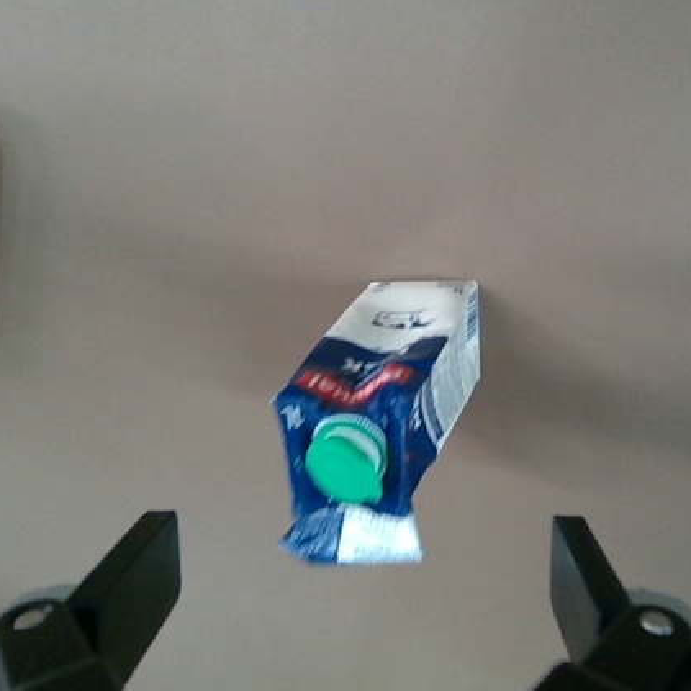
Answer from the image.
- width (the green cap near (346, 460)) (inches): 1.2
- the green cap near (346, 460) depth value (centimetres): 24.8
